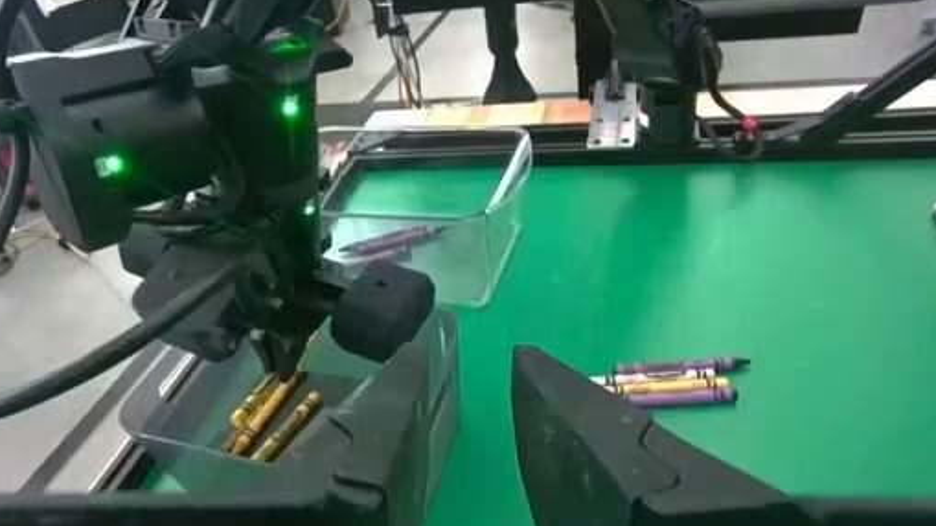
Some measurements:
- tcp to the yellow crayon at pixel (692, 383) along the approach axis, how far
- Around 0.253 m to go.
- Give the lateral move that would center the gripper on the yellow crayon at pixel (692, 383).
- Best guess: 0.174 m right.
